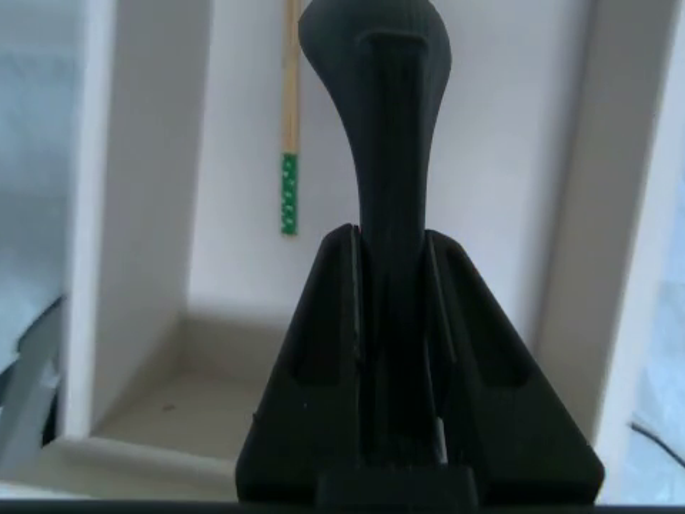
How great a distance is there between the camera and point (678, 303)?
725 mm

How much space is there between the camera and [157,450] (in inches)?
12.79

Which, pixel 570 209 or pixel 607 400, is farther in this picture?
pixel 570 209

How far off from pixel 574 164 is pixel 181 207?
0.338m

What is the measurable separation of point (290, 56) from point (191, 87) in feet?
0.291

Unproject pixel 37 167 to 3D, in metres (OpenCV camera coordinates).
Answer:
(-0.586, -0.172, 0.907)

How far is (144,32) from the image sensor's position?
0.324 meters

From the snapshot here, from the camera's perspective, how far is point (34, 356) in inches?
27.13

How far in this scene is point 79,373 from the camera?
0.315 meters

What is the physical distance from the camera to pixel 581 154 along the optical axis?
1.223 ft

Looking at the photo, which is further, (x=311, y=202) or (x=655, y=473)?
(x=655, y=473)

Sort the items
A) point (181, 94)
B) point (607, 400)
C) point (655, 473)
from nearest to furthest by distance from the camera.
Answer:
point (607, 400) < point (181, 94) < point (655, 473)

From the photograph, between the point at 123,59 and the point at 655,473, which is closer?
the point at 123,59

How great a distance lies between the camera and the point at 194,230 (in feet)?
1.439

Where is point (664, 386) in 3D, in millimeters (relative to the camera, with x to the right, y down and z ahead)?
(525, 211, 742)

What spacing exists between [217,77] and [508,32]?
0.829 ft

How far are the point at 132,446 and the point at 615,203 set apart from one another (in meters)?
0.373

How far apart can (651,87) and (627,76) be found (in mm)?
36

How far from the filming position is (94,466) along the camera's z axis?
31.0cm

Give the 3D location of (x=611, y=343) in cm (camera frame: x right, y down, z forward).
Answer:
(17.7, 5.7, 30.1)

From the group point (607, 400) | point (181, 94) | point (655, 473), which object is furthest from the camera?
point (655, 473)

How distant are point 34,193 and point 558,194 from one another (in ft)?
3.087

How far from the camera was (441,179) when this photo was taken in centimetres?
41.0
